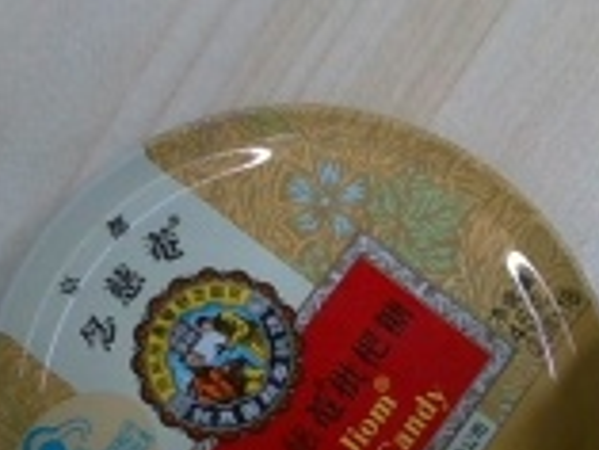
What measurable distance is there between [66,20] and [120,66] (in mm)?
10

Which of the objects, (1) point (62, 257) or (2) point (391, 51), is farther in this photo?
(2) point (391, 51)

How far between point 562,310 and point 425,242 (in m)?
0.017

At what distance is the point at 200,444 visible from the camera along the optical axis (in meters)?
0.086

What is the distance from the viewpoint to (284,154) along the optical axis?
0.304ft

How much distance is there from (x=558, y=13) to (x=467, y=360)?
0.060 m

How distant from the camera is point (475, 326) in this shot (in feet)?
0.302

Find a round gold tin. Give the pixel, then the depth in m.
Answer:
[303,421], 0.088 m

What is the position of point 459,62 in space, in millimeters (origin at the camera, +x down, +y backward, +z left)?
(-23, -123, -22)

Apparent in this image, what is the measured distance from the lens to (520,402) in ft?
0.299

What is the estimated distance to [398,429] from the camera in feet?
0.292

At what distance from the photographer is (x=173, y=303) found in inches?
3.49

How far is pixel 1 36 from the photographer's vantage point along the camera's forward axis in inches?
4.56

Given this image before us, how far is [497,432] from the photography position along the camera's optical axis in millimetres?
90

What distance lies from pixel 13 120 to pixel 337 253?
5.3 cm

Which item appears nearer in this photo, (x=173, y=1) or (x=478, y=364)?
(x=478, y=364)

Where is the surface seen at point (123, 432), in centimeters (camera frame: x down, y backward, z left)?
(2.2, -8.6, 1.9)

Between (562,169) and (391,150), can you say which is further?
(562,169)
